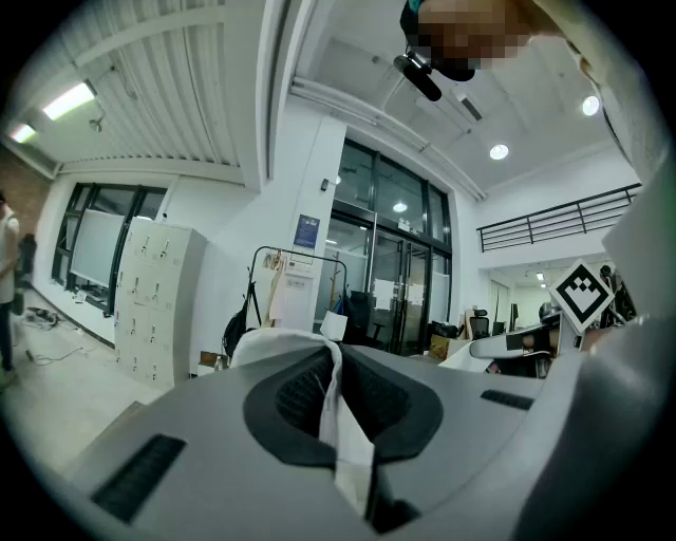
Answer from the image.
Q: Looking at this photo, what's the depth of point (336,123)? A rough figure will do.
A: The estimated depth of point (336,123) from the camera is 9 feet.
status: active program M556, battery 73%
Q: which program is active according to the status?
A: program M556
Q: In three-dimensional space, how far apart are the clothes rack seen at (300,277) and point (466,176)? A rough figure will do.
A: The clothes rack seen at (300,277) and point (466,176) are 18 feet apart.
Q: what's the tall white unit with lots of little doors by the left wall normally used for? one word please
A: storage
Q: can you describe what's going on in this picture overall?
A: it's a wide fisheye view of a bright, white-walled indoor space, with the dark jaws of a gripper holding a strip of white fabric up front. behind it there are lockers, a rack with things hanging on it and tall glass doors with dark frames. a person is partly visible at the left edge, and someone with a blurred face is leaning in at the top right.
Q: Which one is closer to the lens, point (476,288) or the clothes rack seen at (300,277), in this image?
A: Checking point (476,288) against the clothes rack seen at (300,277), the one with less depth is the clothes rack seen at (300,277).
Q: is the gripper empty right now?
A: no, it's got a piece of white fabric between its jaws.
